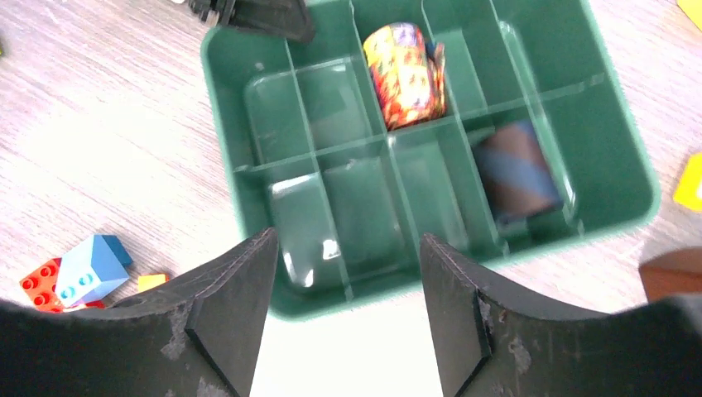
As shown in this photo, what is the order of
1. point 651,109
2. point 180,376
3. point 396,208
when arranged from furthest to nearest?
point 651,109, point 396,208, point 180,376

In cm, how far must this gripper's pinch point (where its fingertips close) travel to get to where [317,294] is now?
16.7

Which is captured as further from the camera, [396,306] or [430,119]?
[396,306]

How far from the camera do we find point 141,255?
333mm

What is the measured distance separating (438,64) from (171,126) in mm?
258

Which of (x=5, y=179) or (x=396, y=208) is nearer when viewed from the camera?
(x=396, y=208)

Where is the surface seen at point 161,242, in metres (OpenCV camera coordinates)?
(-0.181, 0.040, 0.335)

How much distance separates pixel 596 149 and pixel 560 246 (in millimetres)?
100

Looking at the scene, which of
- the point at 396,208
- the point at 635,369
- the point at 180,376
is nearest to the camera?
the point at 635,369

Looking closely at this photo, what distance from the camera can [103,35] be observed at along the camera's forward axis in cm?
36.3

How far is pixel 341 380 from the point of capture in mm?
320

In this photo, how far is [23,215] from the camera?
336 mm

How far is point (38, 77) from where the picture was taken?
0.356m

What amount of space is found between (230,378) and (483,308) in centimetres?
6.9

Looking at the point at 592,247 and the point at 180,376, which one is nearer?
the point at 180,376

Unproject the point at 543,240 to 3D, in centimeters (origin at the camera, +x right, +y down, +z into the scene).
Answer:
(13.9, 3.0, 26.0)

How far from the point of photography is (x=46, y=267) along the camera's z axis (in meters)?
0.287

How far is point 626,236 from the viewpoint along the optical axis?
1.122ft

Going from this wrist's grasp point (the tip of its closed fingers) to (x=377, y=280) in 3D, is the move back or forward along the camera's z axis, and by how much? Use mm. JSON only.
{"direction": "forward", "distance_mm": 140}

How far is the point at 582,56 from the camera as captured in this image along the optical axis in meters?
0.270

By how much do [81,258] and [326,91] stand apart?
25.4 centimetres

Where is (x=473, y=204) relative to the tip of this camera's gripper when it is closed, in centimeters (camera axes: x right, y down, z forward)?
(9.8, -1.3, 13.2)

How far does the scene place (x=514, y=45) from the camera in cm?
34.0

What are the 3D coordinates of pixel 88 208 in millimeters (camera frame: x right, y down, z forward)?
(-252, 9, 338)

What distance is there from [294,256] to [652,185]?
27.3cm

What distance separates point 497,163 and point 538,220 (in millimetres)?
63

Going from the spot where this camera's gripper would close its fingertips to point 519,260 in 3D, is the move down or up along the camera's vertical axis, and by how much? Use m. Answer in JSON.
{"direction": "down", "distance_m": 0.022}
